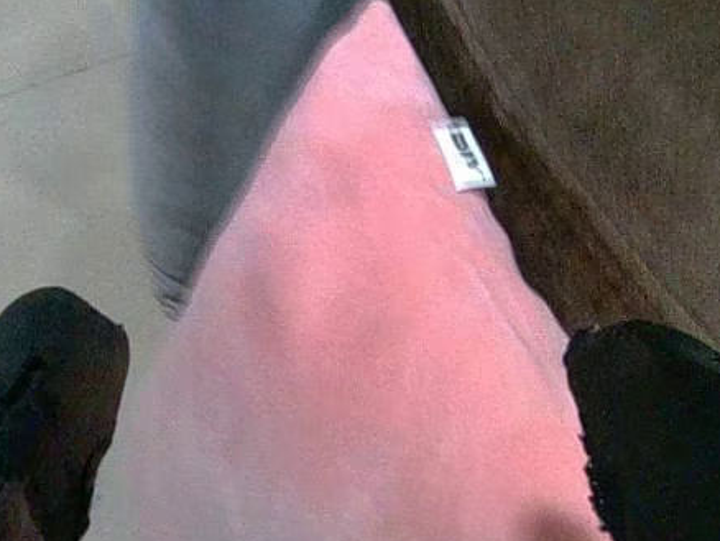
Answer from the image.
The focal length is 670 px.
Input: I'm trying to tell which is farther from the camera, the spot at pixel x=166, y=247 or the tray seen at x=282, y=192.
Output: not visible
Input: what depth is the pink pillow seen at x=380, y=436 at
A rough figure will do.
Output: 19 cm
